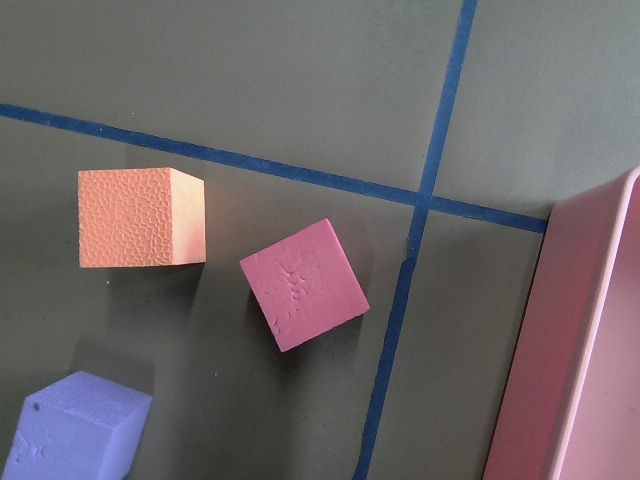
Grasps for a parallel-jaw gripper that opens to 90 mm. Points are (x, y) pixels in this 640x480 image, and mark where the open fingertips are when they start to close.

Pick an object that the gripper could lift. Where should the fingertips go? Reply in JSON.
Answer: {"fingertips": [[254, 307], [365, 254]]}

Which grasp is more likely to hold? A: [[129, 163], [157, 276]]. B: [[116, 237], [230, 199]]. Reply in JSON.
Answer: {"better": "A", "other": "finger_hits_object"}

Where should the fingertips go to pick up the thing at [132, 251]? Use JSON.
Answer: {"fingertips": [[134, 163], [159, 277]]}

